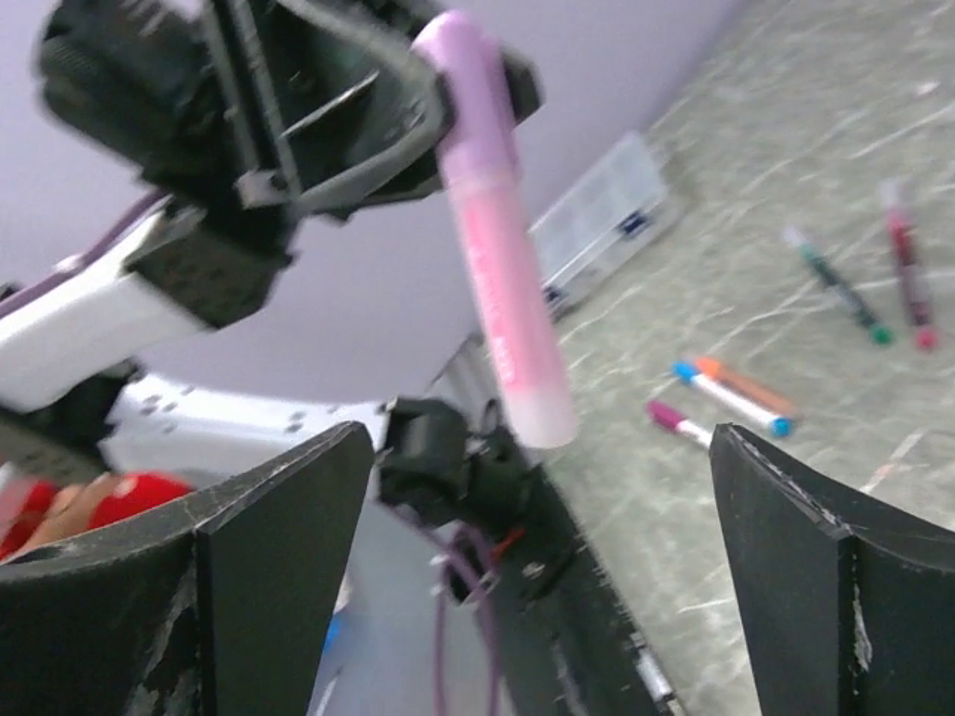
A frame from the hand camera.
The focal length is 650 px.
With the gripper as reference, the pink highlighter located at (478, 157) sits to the left.
